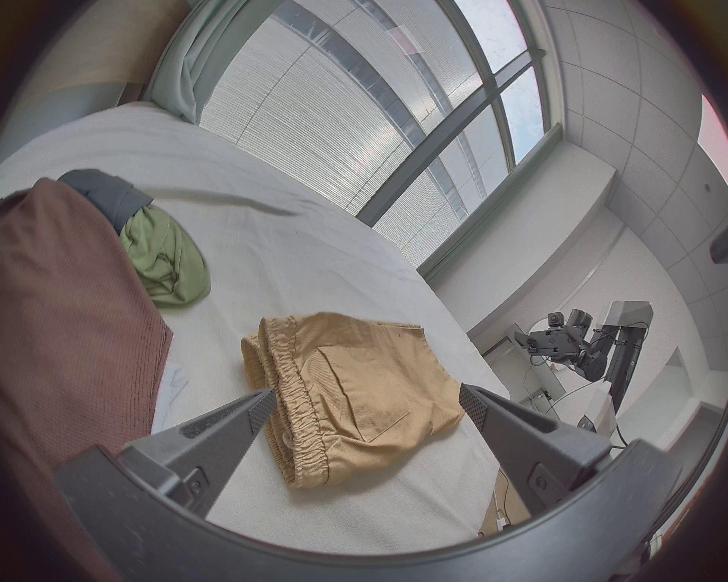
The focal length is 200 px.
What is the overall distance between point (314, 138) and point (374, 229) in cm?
82.7

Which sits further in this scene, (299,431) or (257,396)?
(299,431)

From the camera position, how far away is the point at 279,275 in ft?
1.052

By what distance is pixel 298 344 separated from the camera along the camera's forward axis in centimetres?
18.3

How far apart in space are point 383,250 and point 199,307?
3.363 feet

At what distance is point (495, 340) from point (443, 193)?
6.372ft

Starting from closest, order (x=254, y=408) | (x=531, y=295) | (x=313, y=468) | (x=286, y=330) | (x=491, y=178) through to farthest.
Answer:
(x=254, y=408) → (x=313, y=468) → (x=286, y=330) → (x=491, y=178) → (x=531, y=295)

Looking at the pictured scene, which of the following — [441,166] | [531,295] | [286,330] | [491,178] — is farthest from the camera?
[531,295]

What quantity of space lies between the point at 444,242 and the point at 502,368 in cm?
182.1

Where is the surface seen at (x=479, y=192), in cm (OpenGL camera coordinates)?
(123.7, 105.4, -177.8)

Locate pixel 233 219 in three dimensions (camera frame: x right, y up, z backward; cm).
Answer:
(-25.3, 14.0, -32.7)

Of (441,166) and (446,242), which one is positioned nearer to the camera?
(441,166)

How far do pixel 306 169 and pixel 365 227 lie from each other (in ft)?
1.745

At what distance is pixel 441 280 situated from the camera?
7.117 ft

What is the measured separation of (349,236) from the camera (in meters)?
0.813

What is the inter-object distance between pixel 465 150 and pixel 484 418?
78.47 inches

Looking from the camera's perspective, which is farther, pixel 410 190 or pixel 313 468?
pixel 410 190

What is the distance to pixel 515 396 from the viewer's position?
6.467ft

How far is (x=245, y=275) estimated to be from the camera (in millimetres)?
265

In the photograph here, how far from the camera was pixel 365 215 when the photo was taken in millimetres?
1486

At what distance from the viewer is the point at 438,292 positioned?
2.174 m

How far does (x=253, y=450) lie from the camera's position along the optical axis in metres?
0.126

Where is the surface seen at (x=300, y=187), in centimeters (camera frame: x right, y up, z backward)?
(-31.9, 52.2, -89.1)
